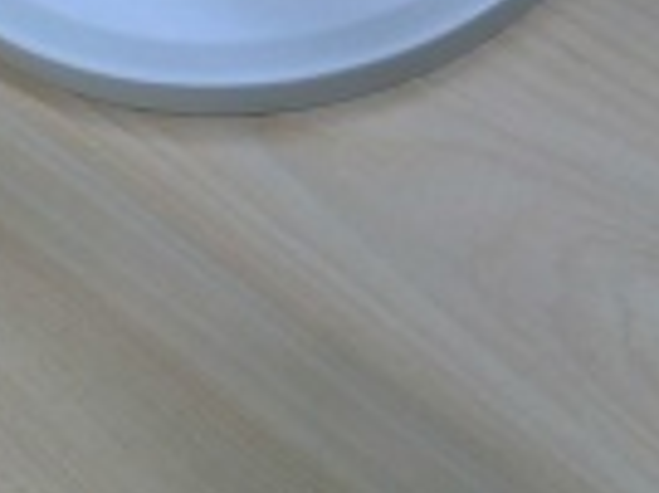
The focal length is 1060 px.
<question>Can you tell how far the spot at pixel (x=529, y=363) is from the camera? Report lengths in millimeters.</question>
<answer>It's about 221 mm away.</answer>
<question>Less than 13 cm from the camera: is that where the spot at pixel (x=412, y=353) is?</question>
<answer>no</answer>
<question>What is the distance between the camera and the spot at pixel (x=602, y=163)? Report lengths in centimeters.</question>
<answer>It's about 23.6 cm away.</answer>
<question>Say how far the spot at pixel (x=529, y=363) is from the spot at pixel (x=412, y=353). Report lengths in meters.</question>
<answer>The distance is about 0.024 m.</answer>
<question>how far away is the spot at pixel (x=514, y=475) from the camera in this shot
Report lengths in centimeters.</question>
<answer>The depth is 21.3 cm.</answer>
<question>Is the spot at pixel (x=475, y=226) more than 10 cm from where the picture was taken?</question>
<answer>yes</answer>
